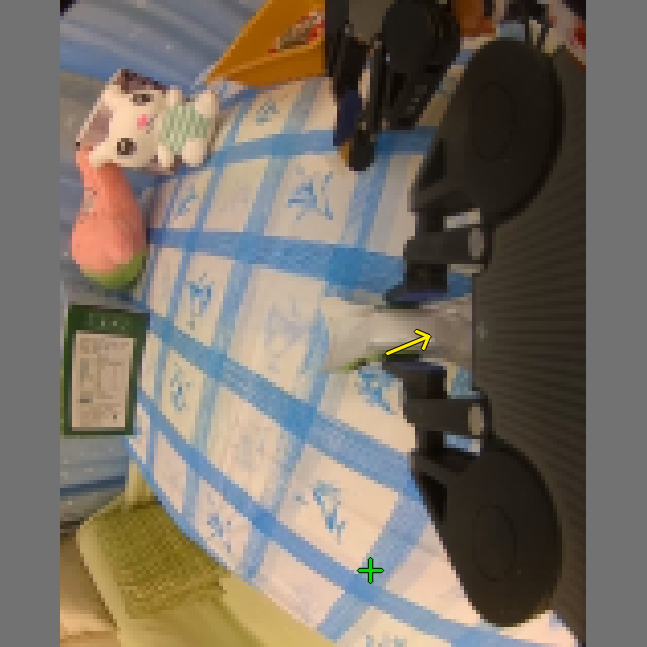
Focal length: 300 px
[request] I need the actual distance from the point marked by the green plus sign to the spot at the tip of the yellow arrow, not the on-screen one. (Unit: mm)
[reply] 193 millimeters
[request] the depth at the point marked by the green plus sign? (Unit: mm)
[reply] 181 millimeters
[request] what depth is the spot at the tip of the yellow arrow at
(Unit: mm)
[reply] 133 millimeters
